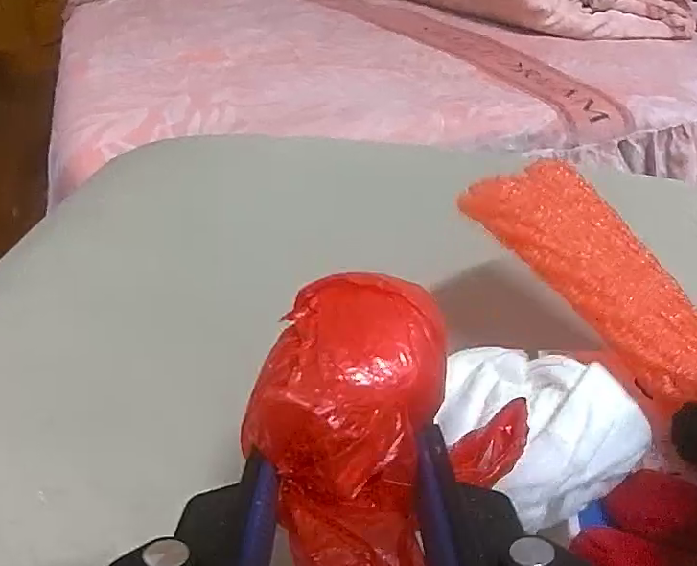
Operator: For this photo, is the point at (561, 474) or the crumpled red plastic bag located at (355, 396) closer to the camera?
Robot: It's the crumpled red plastic bag located at (355, 396).
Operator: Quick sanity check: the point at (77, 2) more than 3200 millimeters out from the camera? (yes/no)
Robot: No.
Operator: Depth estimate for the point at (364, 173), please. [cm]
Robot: Somewhere near 36.6 centimeters.
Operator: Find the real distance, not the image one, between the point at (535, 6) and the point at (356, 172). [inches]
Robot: 30.6 inches or so.
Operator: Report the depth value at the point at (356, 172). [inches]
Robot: That's 14.5 inches.
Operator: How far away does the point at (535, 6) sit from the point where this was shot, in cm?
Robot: Its depth is about 93.0 centimeters.
